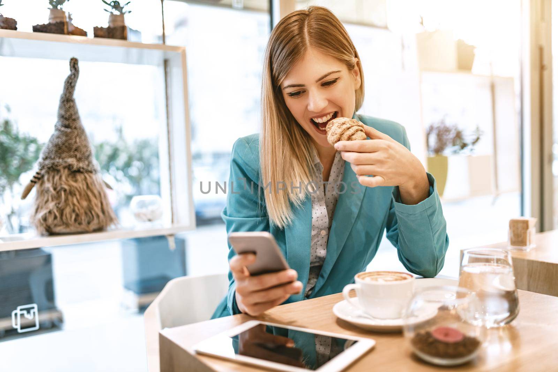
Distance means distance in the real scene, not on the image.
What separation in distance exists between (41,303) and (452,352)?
1521 millimetres

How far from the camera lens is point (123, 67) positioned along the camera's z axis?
1.74m

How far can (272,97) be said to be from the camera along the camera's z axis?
1287 millimetres

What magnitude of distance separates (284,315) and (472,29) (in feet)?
8.72

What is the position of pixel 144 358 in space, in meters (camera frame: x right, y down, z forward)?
(-0.50, 0.65, 1.66)

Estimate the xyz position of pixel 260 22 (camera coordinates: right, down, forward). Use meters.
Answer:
(-0.09, -0.77, 2.08)

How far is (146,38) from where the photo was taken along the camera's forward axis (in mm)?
1734

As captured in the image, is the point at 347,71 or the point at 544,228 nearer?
the point at 347,71

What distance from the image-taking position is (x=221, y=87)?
6.42 ft

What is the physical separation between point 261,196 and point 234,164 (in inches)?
5.6

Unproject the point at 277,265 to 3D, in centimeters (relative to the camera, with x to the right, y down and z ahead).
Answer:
(0, 13, 72)

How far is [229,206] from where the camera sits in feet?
4.19

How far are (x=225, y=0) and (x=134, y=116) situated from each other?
68 cm

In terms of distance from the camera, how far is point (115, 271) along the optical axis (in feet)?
5.77

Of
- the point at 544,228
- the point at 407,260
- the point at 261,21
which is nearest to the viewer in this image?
the point at 407,260

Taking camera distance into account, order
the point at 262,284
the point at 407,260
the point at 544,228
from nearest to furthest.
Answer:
the point at 262,284 → the point at 407,260 → the point at 544,228

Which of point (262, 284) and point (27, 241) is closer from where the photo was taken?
point (262, 284)

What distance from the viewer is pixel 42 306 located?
160cm

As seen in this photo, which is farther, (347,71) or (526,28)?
(526,28)

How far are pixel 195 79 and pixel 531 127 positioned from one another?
2.53 meters

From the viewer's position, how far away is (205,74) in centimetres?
191

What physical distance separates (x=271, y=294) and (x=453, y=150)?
2127 mm

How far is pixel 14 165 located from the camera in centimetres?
152
